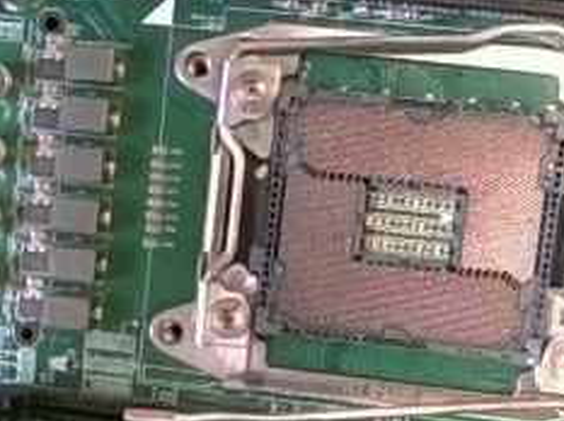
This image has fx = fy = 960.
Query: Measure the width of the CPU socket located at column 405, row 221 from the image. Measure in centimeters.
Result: Around 6.1 cm.
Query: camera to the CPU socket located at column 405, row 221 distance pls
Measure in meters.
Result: Around 0.196 m.
